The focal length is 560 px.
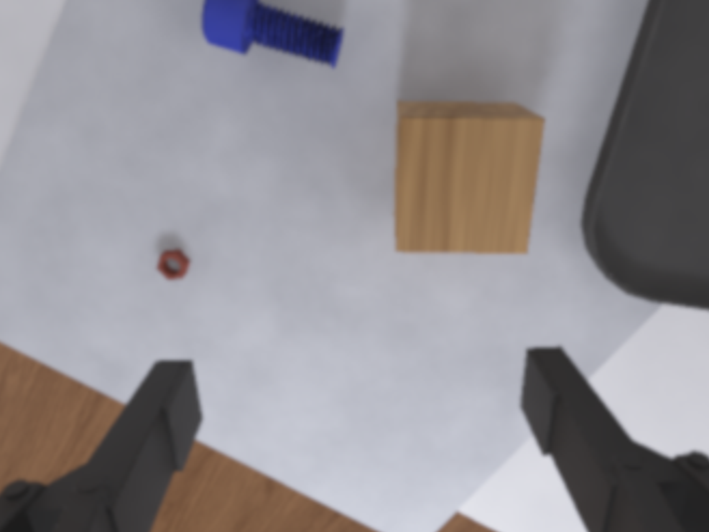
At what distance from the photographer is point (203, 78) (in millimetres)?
301

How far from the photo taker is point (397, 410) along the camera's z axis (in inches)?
14.75

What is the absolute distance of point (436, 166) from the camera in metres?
0.249

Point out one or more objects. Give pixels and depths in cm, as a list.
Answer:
- cube [466, 177]: 25.0 cm
- bolt [261, 24]: 26.9 cm
- nut [169, 270]: 33.9 cm

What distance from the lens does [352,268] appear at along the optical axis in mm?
337

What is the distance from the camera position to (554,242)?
324 millimetres

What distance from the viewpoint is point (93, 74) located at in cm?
30.3

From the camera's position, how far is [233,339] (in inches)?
14.16

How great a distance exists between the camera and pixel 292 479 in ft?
1.318
